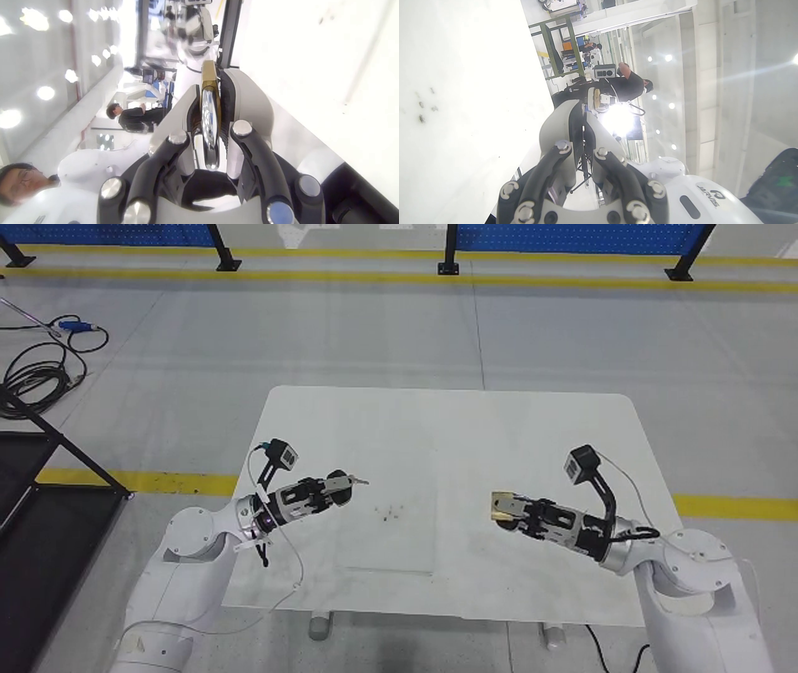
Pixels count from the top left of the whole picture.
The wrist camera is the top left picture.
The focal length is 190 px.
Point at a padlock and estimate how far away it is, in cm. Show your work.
Position in the image: (210, 97)
Endpoints: (200, 115), (220, 114)
Size in pixels = √((220 - 200)² + (115 - 114)²) = 20 px
True size ≈ 1.0 cm
Depth = focal length × true size / size in pixels = 190 × 1.0 / 20 = 9.5 cm
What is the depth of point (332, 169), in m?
0.610
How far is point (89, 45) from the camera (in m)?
5.055
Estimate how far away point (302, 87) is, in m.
0.377
